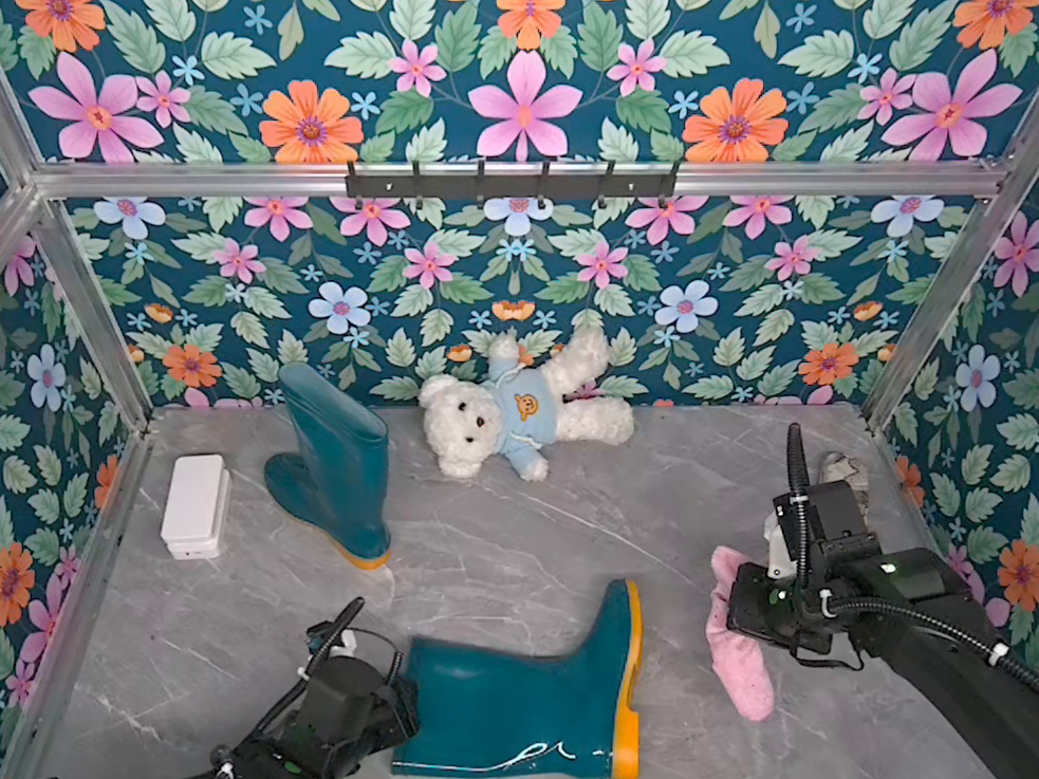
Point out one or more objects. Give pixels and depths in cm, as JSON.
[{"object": "white teddy bear blue shirt", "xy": [523, 406], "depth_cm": 112.3}, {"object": "black hook rail", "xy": [416, 185], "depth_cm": 93.6}, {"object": "white rectangular box", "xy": [196, 507], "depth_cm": 104.9}]
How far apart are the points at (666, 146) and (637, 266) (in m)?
0.171
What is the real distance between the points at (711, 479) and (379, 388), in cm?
53.0
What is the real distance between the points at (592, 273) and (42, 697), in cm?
91.5
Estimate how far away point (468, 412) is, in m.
1.087
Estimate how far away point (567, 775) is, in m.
0.851
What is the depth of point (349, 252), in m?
1.049
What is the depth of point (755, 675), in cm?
79.8
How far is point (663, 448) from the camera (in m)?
1.178
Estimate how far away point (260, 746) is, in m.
0.682
